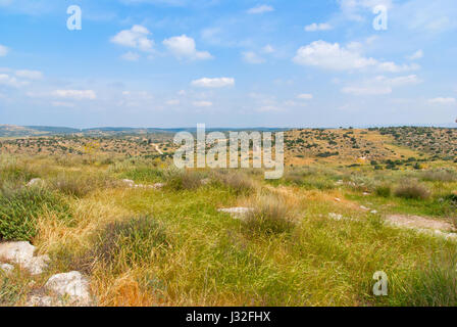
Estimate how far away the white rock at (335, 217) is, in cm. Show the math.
Endpoints: (328, 215), (342, 218)
Physical span ≈ 33.2 cm
Span in pixels = √((342 − 328)² + (218 − 215)²) = 14 px
Focal length ≈ 240 px
Distance = focal length × physical span ÷ span in pixels = 240 × 33.2 ÷ 14 = 569.1 cm
